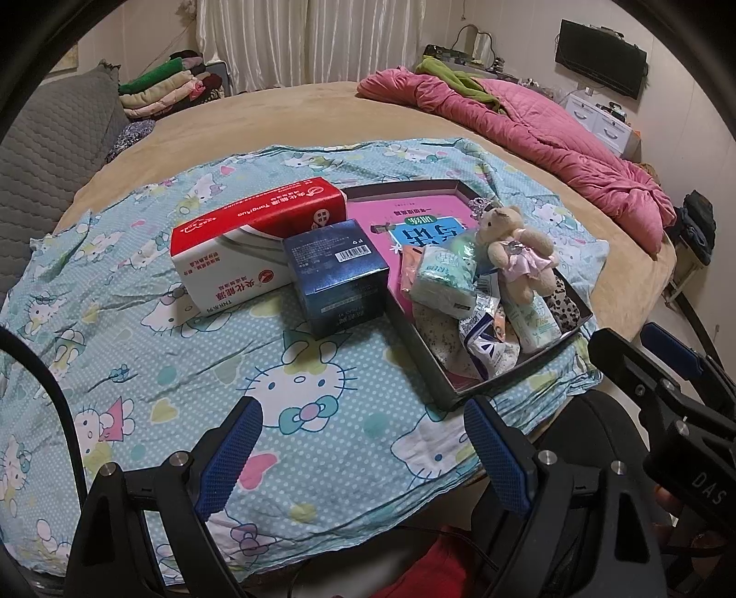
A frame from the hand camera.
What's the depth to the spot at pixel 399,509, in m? The estimated depth of the spot at pixel 399,509 from the camera is 0.189 metres.
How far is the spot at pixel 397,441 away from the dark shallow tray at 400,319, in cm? The actual distance between the spot at pixel 397,441 and the dark shallow tray at 400,319 is close to 10.5 centimetres.
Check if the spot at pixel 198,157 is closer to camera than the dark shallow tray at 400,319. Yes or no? no
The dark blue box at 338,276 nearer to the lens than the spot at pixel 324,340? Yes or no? yes
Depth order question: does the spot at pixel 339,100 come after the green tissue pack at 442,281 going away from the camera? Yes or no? yes
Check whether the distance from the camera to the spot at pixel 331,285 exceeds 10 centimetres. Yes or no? yes
